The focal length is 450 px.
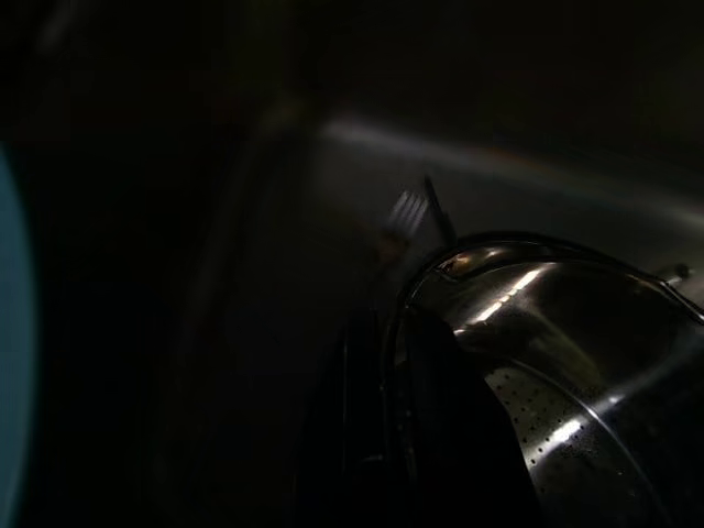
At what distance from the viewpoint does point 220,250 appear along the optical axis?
0.24m

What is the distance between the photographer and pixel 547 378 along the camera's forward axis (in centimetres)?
14.8

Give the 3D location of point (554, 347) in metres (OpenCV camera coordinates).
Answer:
(0.067, 0.032, 0.146)

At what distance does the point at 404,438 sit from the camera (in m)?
0.07

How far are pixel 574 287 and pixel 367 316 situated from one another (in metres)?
0.08

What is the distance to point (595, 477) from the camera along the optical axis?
0.453ft

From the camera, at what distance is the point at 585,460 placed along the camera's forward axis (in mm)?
140

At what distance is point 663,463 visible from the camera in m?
0.14

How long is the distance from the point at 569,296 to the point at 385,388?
0.09 m

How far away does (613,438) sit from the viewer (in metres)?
0.14

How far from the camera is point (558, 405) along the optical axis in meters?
0.15

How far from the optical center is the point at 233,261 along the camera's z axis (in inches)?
9.49

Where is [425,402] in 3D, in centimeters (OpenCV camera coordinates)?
(1.2, 2.6, 7.4)

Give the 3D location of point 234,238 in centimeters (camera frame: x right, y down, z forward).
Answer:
(-6.7, -0.7, 24.5)
